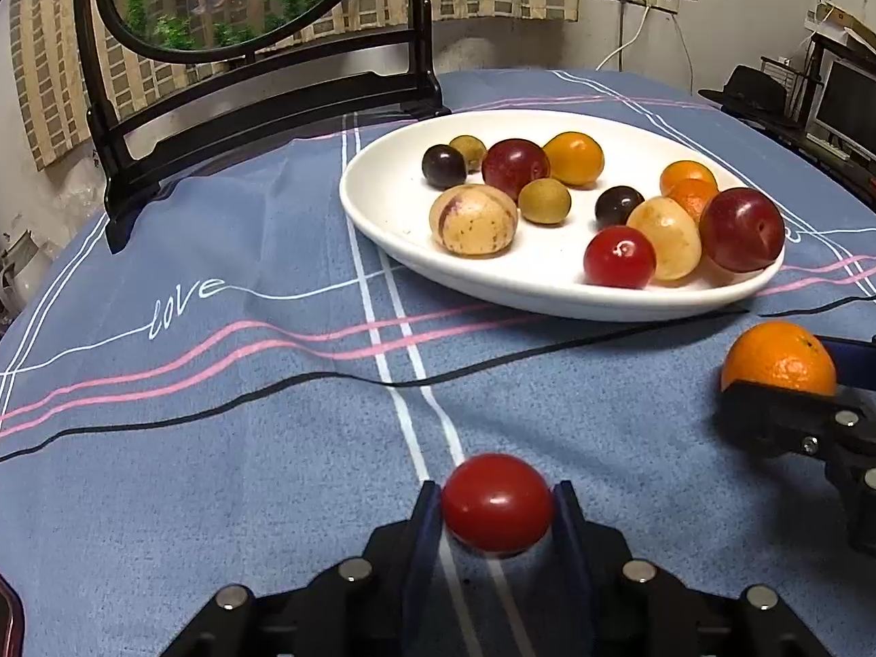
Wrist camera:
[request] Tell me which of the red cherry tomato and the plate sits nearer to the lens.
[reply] the red cherry tomato
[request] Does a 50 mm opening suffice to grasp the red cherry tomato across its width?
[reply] yes
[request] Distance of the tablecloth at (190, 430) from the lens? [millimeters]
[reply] 137 mm
